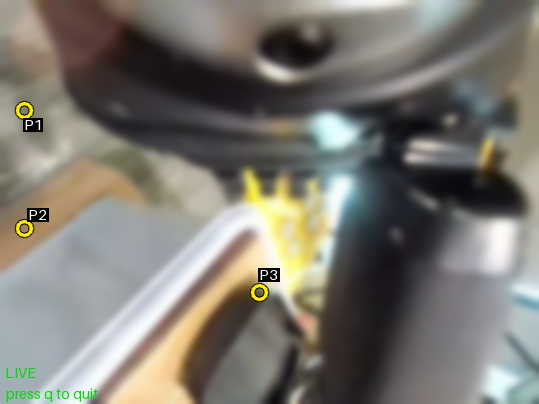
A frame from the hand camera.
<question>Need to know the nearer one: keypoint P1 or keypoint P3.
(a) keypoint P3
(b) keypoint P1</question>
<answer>a</answer>
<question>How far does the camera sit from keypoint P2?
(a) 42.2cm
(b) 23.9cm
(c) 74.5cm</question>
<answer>a</answer>
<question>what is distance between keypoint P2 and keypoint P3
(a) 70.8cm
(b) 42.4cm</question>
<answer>b</answer>
